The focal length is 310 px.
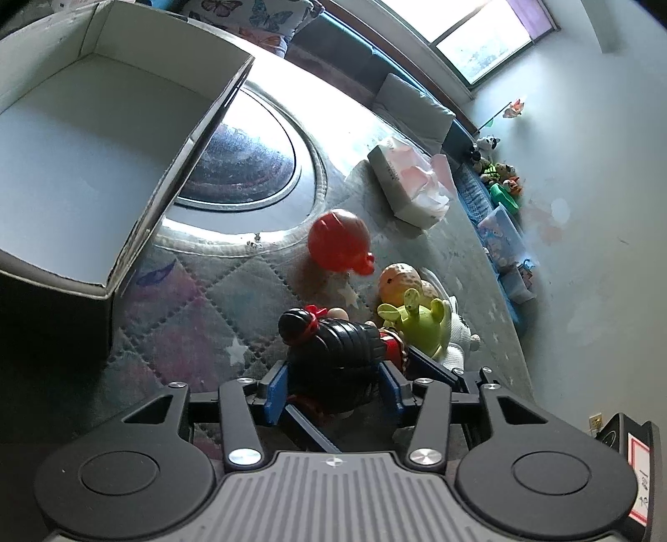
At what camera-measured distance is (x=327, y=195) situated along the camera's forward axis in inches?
12.43

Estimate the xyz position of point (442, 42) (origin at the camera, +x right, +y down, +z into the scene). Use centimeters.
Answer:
(95.8, -227.2, 199.8)

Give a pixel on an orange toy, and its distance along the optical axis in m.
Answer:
[398,280], 0.263 m

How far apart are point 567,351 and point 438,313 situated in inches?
72.66

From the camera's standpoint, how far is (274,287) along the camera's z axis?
214 mm

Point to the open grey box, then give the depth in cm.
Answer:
(83,166), 14.1 cm

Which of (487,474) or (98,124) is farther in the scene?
(98,124)

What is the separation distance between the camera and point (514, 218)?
6.298 ft

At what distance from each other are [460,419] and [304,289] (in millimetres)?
161

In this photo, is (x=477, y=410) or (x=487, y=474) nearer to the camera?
(x=487, y=474)

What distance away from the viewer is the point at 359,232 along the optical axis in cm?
23.0

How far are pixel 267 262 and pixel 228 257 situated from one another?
0.031 m

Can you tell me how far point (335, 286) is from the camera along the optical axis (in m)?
0.256

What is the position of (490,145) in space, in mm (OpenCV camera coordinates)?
(1246, -1200, 2087)

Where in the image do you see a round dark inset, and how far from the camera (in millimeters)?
(241, 166), 255 millimeters

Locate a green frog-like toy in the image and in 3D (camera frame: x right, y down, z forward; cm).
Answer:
(417, 323), at (6.3, 2.3, 23.5)

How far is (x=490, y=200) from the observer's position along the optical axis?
6.346 feet

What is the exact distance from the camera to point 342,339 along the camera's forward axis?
15.2 cm

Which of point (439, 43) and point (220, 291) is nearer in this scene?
point (220, 291)

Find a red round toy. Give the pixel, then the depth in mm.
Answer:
(339, 241), 225 mm

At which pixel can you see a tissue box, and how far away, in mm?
(406, 189), 371 mm

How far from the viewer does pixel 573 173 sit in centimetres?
158.2

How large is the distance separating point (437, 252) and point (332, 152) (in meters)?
0.205
